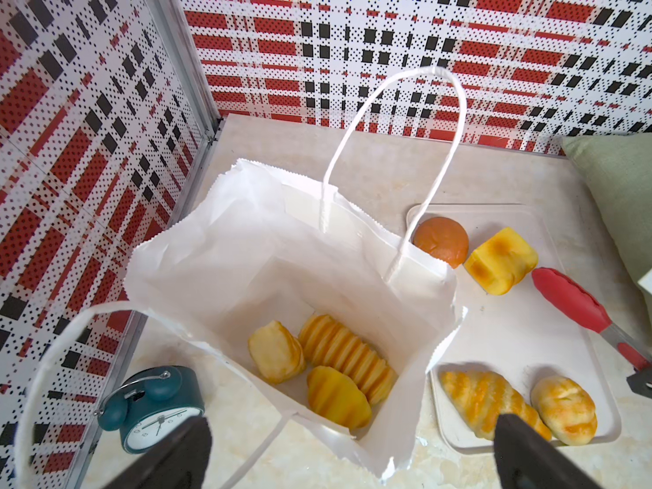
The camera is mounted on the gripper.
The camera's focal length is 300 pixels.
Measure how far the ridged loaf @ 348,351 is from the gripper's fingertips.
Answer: around 31.9 centimetres
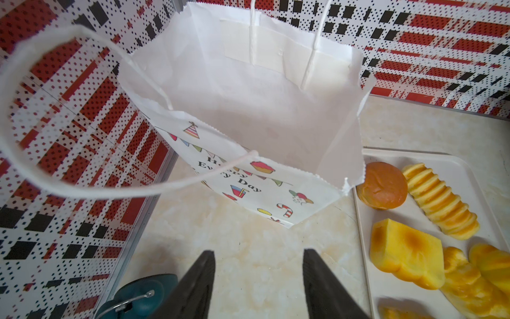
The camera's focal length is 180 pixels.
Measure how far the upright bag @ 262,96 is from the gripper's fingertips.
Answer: around 22.8 centimetres
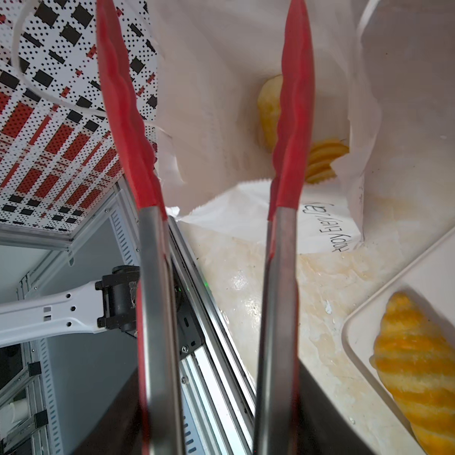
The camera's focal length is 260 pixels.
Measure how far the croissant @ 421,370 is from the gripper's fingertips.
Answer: around 27.0 centimetres
